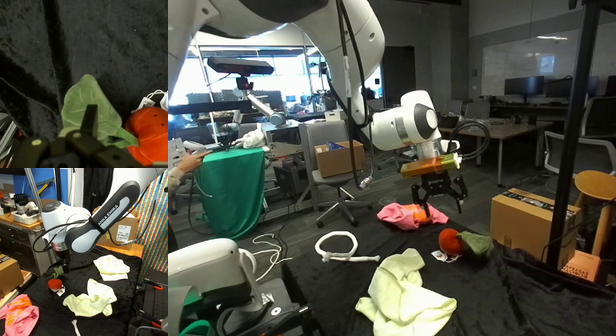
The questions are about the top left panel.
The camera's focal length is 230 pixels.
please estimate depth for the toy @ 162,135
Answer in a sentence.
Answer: The camera is separated from the toy @ 162,135 by 11 inches.
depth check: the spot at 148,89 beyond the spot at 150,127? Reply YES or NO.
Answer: YES
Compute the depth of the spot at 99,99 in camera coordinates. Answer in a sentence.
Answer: The z-distance from the camera to the spot at 99,99 is 11 inches.
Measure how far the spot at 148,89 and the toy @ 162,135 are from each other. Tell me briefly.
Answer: Straight-line distance, the spot at 148,89 to the toy @ 162,135: 3 inches.
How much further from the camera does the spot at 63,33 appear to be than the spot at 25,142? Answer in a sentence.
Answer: The spot at 63,33 sits deeper in the scene than the spot at 25,142, by 10 inches.
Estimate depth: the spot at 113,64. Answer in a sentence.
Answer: The spot at 113,64 sits 14 inches from the camera.
